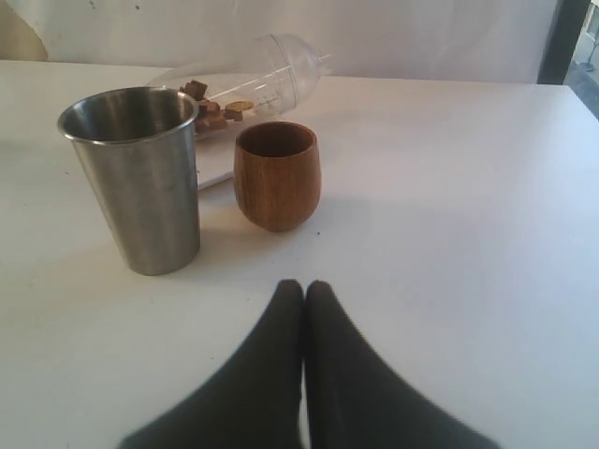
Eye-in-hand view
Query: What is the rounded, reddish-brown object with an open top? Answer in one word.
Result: Cup
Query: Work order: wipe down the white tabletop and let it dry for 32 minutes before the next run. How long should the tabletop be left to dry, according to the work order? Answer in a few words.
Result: 32 minutes
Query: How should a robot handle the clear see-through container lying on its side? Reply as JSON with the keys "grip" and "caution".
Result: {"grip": "gentle, around the sides", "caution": "avoid squeezing it or spilling the brown pieces"}
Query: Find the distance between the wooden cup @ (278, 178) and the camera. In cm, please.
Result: around 34.9 centimetres
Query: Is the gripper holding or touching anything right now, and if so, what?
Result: Nothing, it is empty
